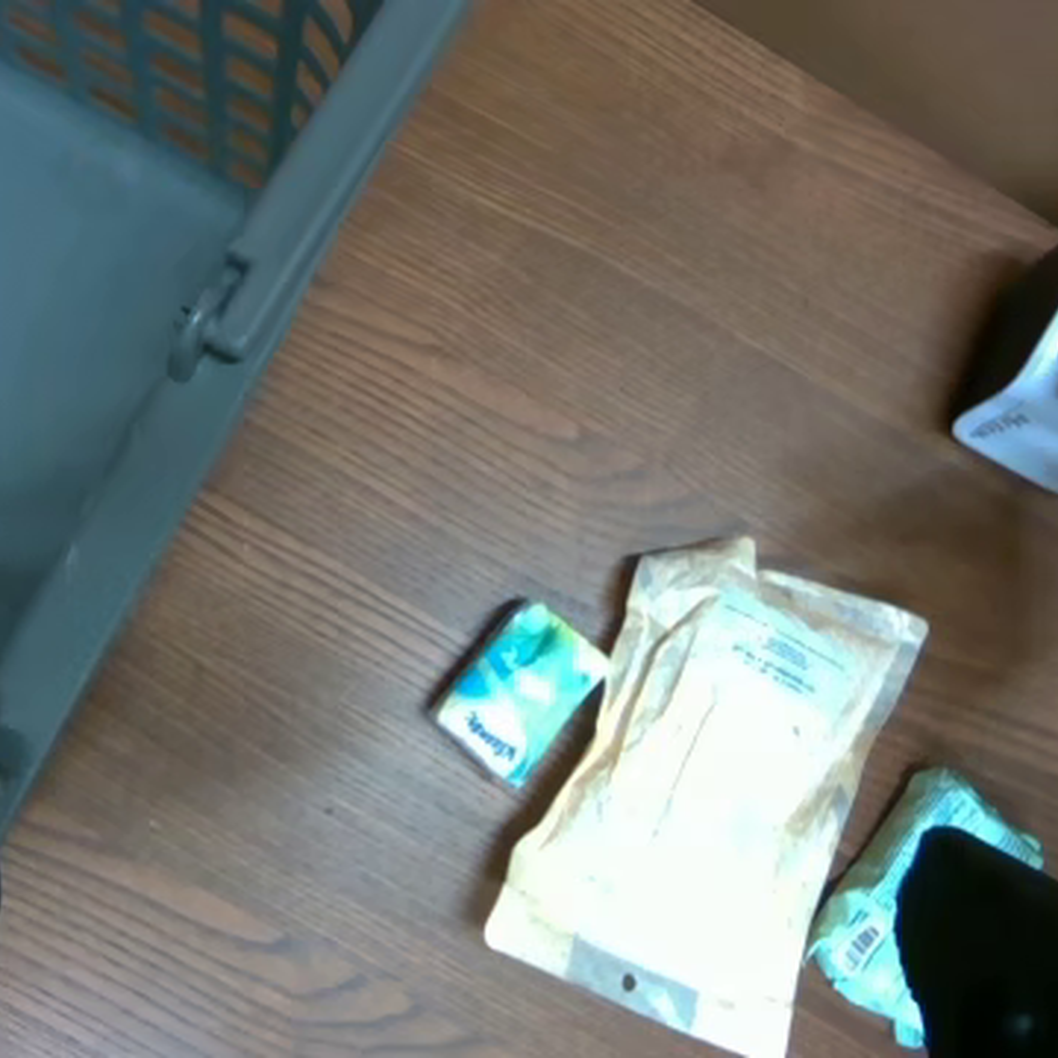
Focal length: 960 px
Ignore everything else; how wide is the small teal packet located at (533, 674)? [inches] 2.0
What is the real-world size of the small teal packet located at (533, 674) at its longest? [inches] 2.9
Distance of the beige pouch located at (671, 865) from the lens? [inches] 17.2
